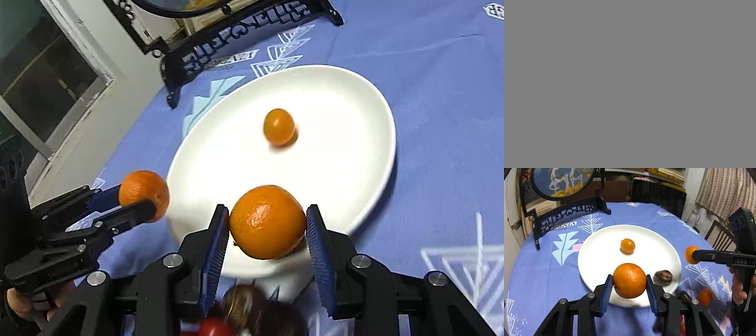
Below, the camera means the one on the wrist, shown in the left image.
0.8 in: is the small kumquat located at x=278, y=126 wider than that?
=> yes
